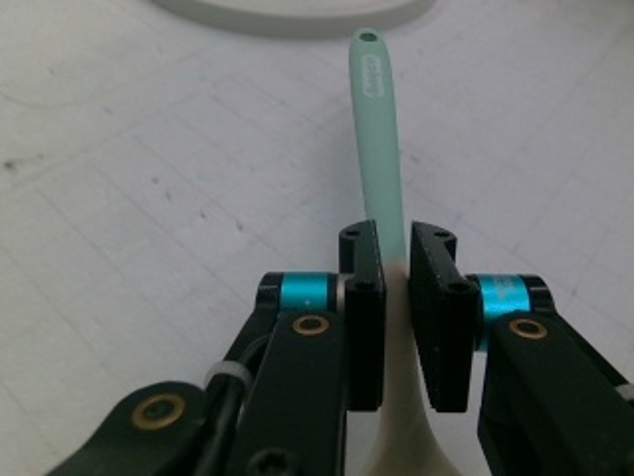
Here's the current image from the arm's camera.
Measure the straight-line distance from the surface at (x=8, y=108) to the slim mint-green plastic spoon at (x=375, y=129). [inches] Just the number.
6.0
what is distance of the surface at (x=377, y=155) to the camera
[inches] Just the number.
5.0
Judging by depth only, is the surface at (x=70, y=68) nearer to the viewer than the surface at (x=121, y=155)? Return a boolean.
false
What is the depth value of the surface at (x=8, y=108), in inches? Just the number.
7.2
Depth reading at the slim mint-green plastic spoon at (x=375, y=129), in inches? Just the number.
5.3
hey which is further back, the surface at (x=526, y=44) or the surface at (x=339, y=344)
surface at (x=526, y=44)
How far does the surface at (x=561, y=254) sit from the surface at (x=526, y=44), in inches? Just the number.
6.1
